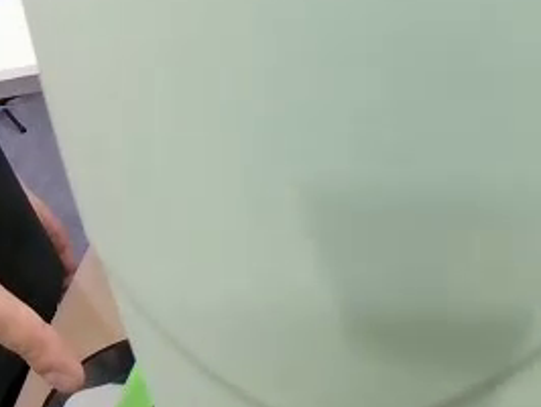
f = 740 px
Prompt: Estimate depth: the spot at pixel (9, 112).
a. 1721mm b. 6085mm c. 3236mm
Response: c.

Prompt: Depth comparison between the spot at pixel (84, 281) and the spot at pixel (173, 98): which is farther?
a. the spot at pixel (173, 98) b. the spot at pixel (84, 281)
Response: b.

Prompt: Find the depth of the spot at pixel (324, 381).
a. 45mm b. 72mm c. 28mm d. 116mm
Response: b.

Prompt: camera to the spot at pixel (379, 29) distance pls
a. 81mm b. 50mm
Response: b.

Prompt: how far is the spot at pixel (173, 98) from the spot at pixel (318, 271) in real life
a. 19mm b. 9mm
Response: a.

Prompt: what is distance of the spot at pixel (269, 255) to the camera
a. 64mm b. 106mm c. 176mm
Response: a.

Prompt: What's the camera's distance to the spot at pixel (318, 271)?
a. 64mm b. 36mm
Response: a.

